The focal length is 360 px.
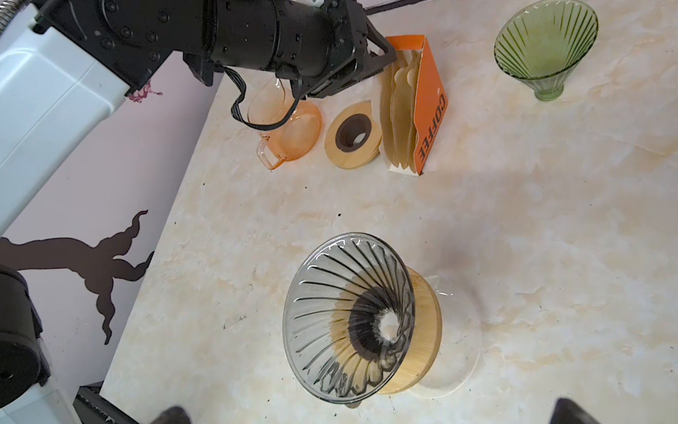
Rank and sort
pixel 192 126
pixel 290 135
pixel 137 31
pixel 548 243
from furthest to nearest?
pixel 192 126 → pixel 290 135 → pixel 548 243 → pixel 137 31

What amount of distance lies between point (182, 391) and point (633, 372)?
22.70 inches

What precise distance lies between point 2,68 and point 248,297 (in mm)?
402

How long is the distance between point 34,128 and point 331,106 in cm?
43.6

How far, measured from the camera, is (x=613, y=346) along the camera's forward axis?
302 mm

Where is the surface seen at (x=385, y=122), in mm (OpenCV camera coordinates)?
(57, -102, 439)

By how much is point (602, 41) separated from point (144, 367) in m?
0.804

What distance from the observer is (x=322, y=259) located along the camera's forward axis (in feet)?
0.951

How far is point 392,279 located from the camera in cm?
27.1

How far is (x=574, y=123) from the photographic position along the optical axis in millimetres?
386

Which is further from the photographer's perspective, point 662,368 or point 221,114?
point 221,114

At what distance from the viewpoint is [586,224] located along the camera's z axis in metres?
0.345

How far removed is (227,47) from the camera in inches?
10.82

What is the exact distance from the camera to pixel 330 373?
0.264 meters

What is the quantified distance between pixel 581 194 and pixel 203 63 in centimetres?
36.9

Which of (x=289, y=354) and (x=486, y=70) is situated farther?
(x=486, y=70)

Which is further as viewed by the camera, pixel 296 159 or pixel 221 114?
pixel 221 114

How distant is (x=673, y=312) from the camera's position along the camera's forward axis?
0.287 meters

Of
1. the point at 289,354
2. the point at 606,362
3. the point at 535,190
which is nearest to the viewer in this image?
the point at 289,354

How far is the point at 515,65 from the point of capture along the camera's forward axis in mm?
389

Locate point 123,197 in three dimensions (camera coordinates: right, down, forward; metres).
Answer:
(-0.428, -0.028, 0.770)

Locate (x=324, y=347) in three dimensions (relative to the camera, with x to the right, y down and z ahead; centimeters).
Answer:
(-1.0, 9.8, 28.5)

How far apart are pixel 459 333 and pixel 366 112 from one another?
31.2 centimetres
